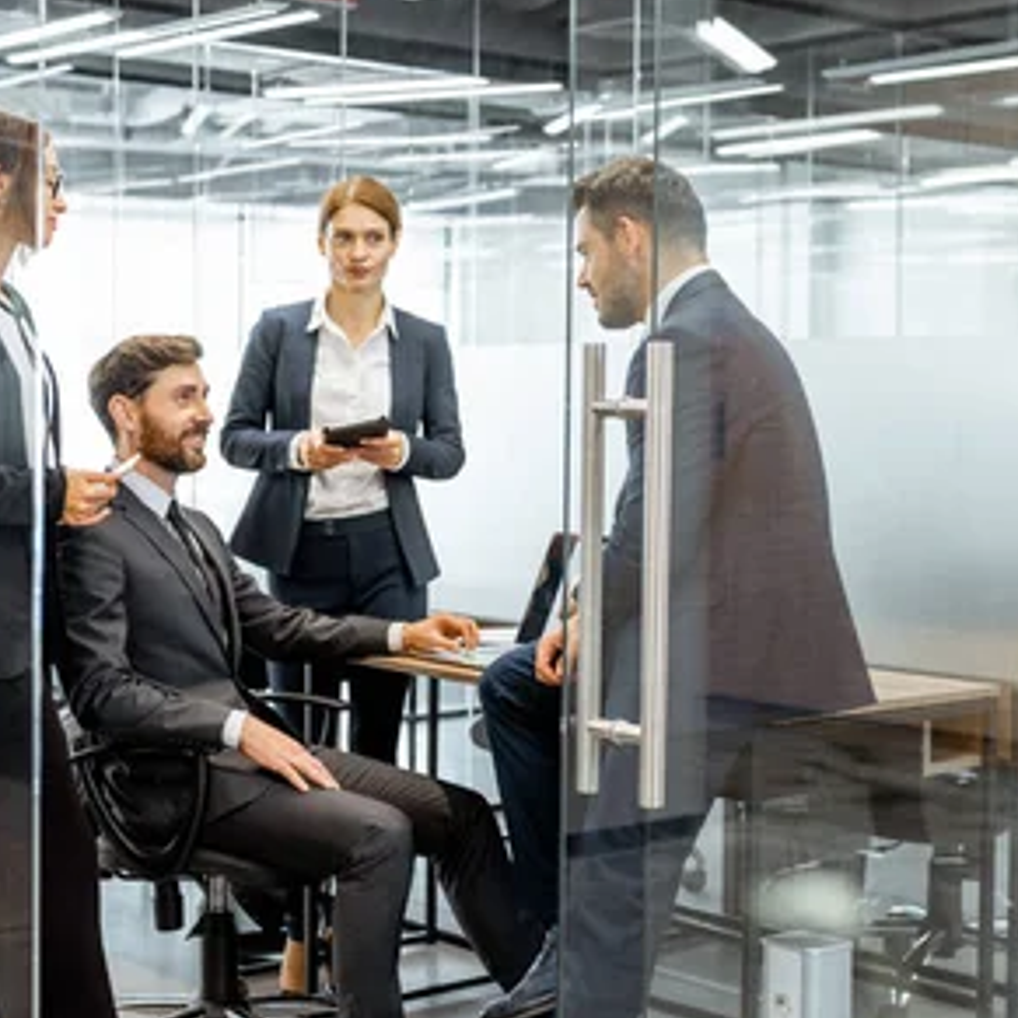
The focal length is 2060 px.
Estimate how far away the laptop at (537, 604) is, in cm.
411.7
